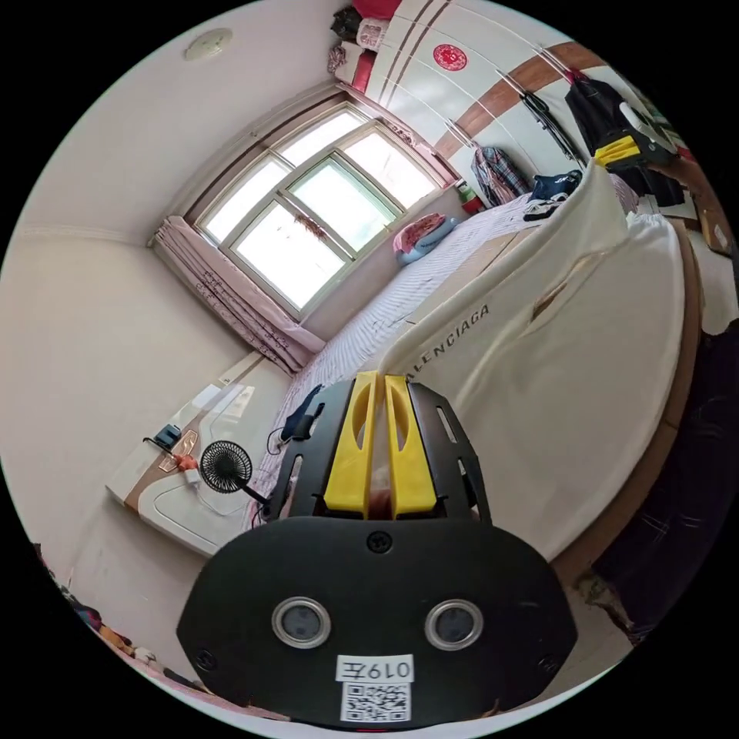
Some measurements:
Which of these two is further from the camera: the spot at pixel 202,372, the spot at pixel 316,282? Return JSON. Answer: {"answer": "spot at pixel 316,282"}
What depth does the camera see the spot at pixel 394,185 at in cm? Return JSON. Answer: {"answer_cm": 274}
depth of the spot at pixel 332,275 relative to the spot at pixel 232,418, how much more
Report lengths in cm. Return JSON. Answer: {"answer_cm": 161}
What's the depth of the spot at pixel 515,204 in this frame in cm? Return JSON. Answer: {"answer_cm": 128}
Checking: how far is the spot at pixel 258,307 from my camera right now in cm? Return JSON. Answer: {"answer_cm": 255}
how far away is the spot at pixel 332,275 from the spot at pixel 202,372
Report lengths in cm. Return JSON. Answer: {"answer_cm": 229}
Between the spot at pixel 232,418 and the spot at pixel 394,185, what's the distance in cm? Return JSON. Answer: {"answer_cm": 394}
